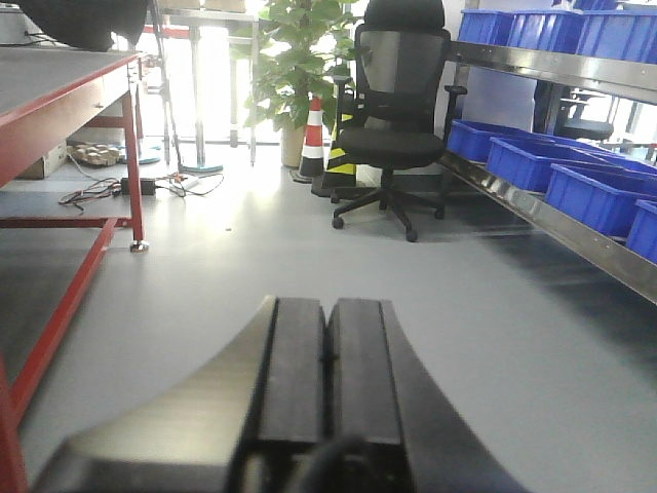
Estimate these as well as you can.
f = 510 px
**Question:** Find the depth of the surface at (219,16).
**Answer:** about 303.0 centimetres

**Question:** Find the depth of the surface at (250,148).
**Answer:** about 342.4 centimetres

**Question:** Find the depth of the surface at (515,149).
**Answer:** about 214.0 centimetres

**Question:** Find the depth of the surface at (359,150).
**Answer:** about 230.2 centimetres

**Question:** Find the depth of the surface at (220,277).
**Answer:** about 197.4 centimetres

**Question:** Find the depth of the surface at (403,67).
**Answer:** about 260.9 centimetres

